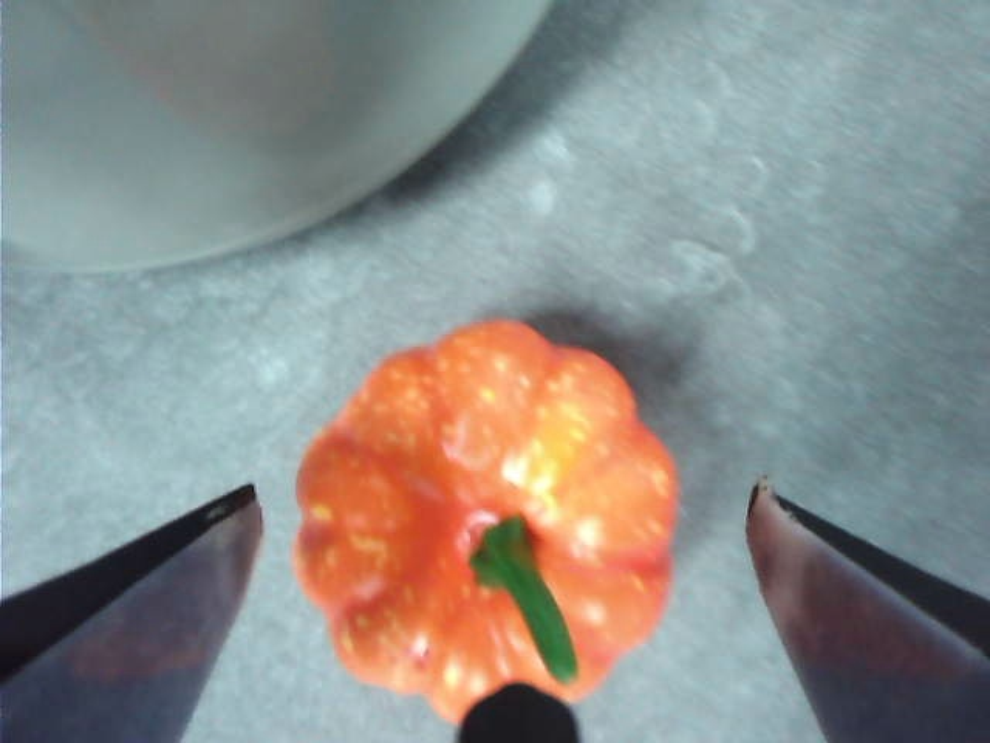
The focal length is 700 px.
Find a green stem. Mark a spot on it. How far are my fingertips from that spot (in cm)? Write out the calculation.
Where the fingertips would meet: pixel (506, 503), depth ≈ 13.4 cm
Green stem: pixel (503, 564), depth ≈ 12.5 cm
Ahead = object depth - fingertip depth = 12.5 - 13.4 = -0.9 cm
Right of the fingertips ≈ -0.1 cm
Down from the fingertips ≈ 0.9 cm
Straight-line distance = sqrt(ahead^2 + right^2 + down^2) = sqrt((-0.9)^2 + (-0.1)^2 + 0.9^2) = 1.3 cm
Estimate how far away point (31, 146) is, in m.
0.192
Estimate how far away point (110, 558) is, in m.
0.097
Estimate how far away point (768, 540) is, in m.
0.125
